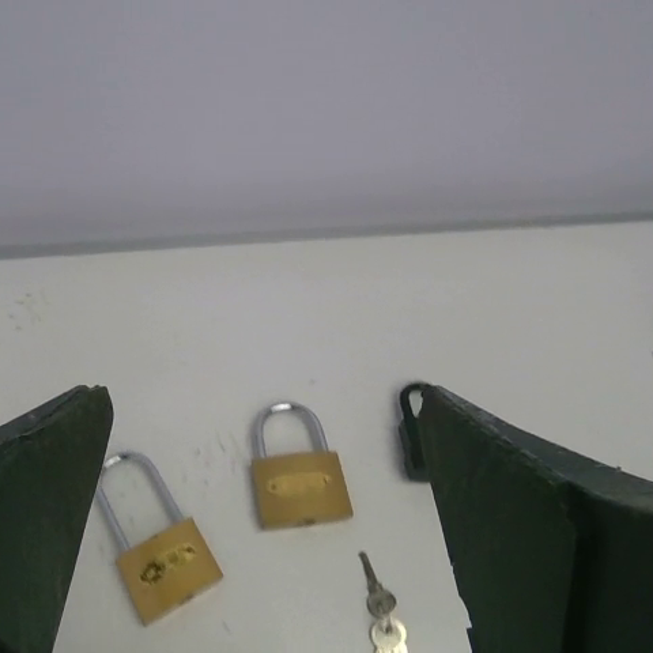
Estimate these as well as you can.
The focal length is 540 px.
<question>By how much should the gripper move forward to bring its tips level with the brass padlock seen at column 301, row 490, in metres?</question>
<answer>0.077m</answer>
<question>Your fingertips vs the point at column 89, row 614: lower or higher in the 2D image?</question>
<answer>higher</answer>
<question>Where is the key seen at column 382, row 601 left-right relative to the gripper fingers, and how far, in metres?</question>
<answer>right 0.082m</answer>
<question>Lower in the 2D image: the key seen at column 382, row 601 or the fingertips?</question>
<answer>the key seen at column 382, row 601</answer>
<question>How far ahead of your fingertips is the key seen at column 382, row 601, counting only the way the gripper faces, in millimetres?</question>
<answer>8mm</answer>
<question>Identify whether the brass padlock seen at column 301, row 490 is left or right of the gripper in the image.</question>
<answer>right</answer>
